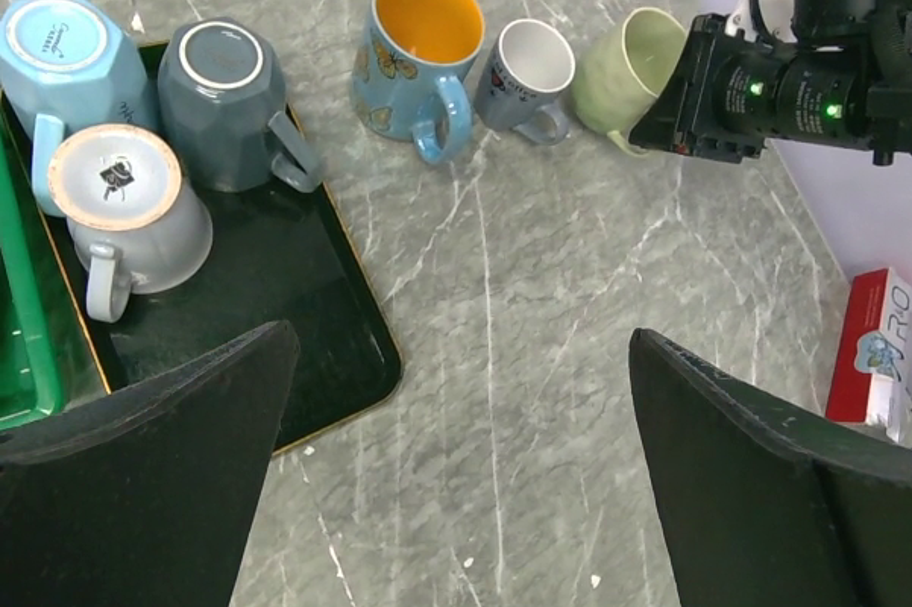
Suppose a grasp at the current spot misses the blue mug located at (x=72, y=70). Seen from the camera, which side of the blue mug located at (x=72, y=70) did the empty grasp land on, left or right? Right
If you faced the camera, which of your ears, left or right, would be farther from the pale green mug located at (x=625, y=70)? Right
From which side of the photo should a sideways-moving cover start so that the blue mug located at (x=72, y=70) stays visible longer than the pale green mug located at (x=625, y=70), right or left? Right
